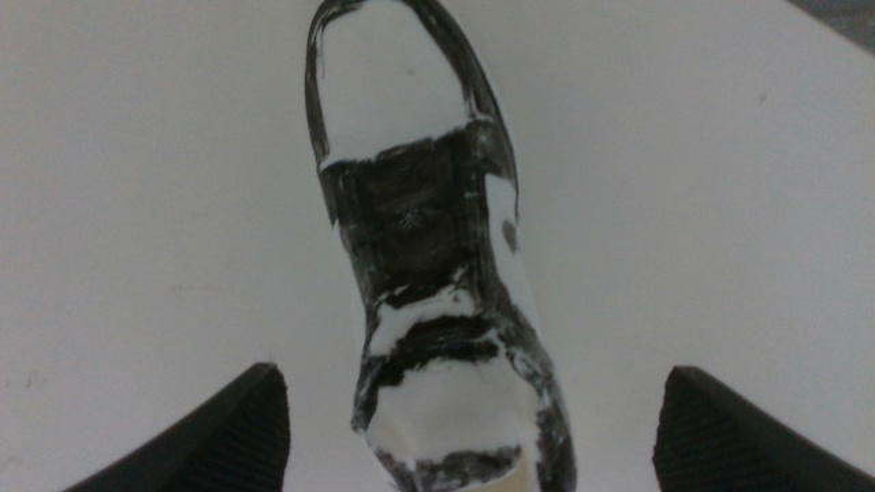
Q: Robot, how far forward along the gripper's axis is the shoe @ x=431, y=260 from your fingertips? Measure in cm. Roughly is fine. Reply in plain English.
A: Approx. 4 cm.
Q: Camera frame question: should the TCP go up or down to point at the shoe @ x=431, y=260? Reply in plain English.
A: It has to go up to point at the shoe @ x=431, y=260.
